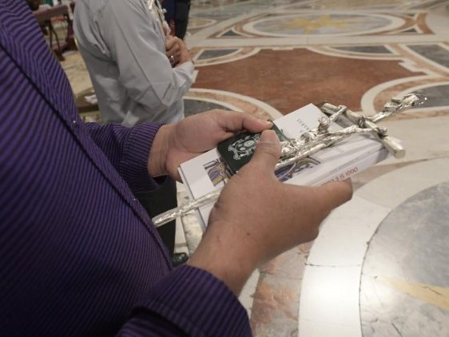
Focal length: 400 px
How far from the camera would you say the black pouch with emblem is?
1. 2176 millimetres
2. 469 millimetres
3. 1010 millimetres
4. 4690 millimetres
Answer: 2
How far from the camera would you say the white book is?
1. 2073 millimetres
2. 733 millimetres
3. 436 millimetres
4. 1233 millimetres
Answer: 3
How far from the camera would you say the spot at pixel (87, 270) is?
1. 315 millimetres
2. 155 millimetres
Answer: 1
